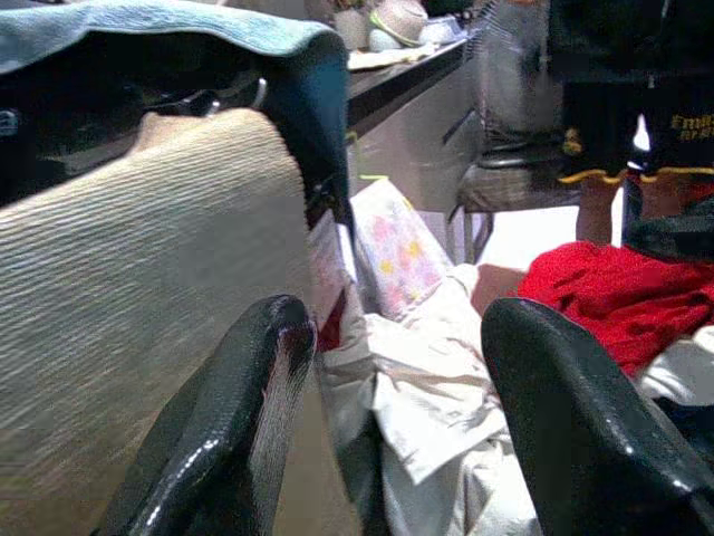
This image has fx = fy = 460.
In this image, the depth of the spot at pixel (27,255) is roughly 10.0 cm.
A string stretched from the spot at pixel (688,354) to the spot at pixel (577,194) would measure 93.7 cm.
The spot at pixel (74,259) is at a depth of 10.7 cm.
